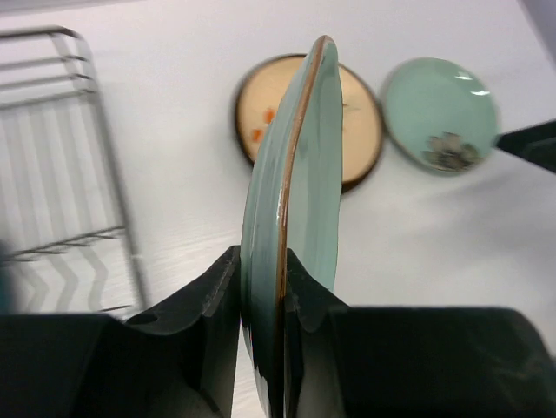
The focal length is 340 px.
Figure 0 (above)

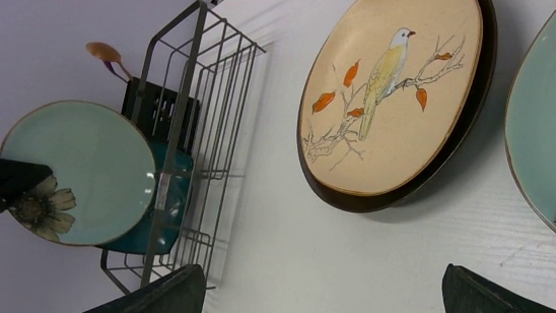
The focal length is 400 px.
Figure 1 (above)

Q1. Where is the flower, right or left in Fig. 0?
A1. Right.

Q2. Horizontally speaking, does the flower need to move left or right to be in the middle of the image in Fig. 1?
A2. Right.

